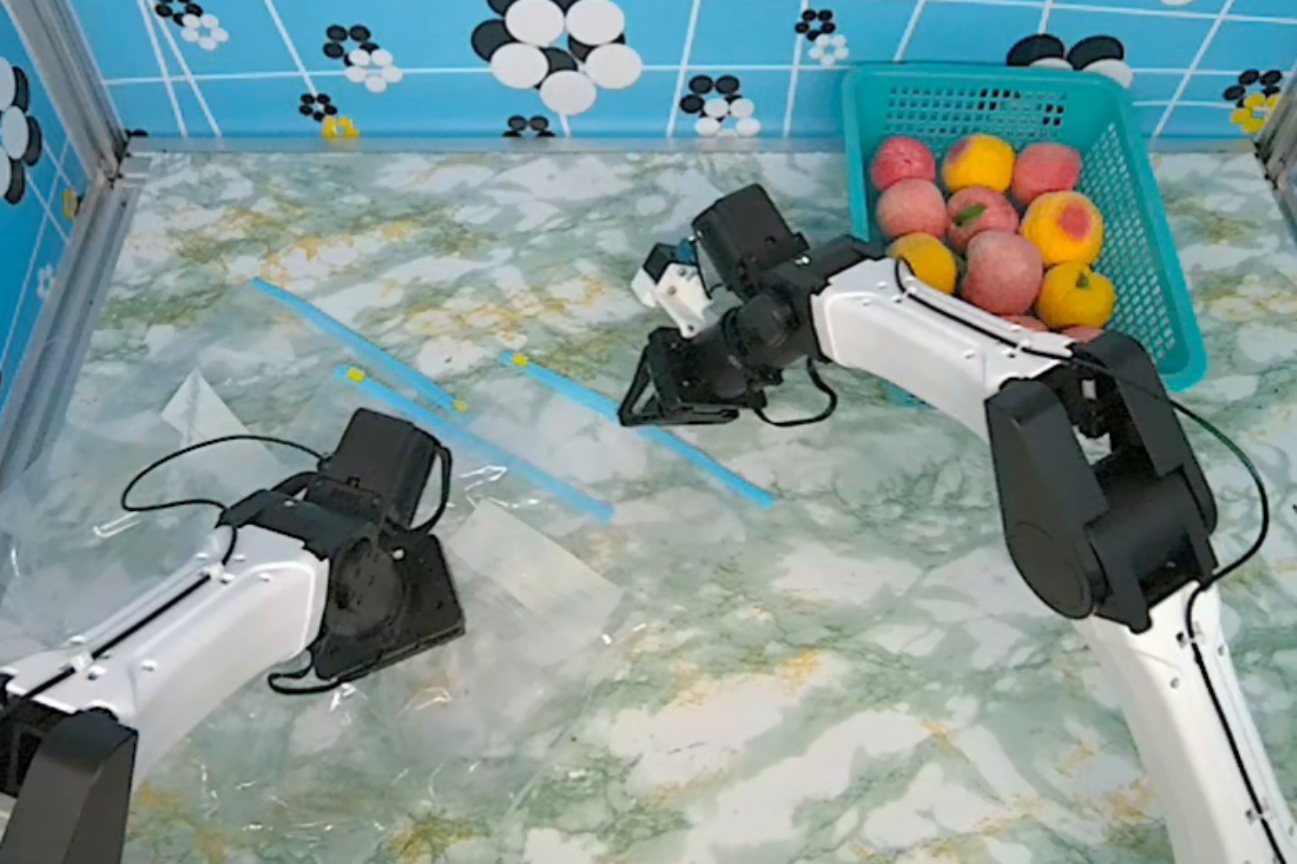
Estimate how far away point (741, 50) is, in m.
1.19
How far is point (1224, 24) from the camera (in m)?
1.17
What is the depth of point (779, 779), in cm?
85.4
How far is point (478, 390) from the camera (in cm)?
104.5
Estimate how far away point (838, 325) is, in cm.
77.7
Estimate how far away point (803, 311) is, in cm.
79.9
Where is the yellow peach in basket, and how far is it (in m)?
(983, 161), 1.139 m
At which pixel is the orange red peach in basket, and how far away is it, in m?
(1063, 226), 1.078 m
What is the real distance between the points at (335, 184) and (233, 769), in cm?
54.8
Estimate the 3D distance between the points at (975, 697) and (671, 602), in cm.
22.8
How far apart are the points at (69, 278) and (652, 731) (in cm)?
70.8
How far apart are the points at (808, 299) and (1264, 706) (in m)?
0.46
